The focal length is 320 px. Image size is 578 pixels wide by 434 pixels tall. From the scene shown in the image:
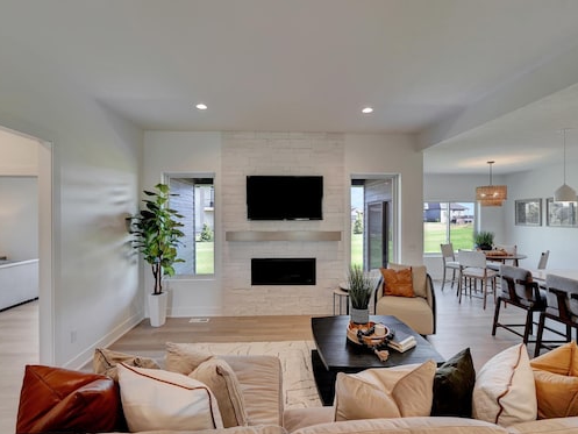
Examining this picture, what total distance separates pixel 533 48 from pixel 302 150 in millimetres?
3085

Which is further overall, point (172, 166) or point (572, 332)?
point (172, 166)

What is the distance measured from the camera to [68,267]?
3170 millimetres

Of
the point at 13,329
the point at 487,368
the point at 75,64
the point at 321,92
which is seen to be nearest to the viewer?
the point at 487,368

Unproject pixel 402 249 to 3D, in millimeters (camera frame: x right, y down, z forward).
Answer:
(1872, 541, 5173)

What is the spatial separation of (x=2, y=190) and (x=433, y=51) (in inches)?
313

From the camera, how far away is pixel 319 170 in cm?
512

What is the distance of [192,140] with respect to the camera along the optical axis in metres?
5.06

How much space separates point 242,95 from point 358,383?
126 inches

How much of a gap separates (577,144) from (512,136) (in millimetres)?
1496

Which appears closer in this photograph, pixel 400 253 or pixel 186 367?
pixel 186 367

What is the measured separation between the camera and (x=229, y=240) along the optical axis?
4987mm

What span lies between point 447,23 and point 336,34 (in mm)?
770

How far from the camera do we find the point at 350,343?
268cm

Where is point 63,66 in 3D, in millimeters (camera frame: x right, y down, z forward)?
(-2045, -1355, 2931)

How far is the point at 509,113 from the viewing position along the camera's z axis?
3264mm

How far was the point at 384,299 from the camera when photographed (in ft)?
13.2

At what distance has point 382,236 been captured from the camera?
5.89 m

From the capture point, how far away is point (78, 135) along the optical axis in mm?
3407

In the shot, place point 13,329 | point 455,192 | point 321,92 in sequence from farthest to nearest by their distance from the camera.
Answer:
point 455,192
point 13,329
point 321,92

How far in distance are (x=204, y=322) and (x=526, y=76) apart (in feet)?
15.8

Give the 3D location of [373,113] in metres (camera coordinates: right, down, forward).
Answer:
(1.11, -1.34, 4.17)

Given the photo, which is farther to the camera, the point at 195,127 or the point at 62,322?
the point at 195,127
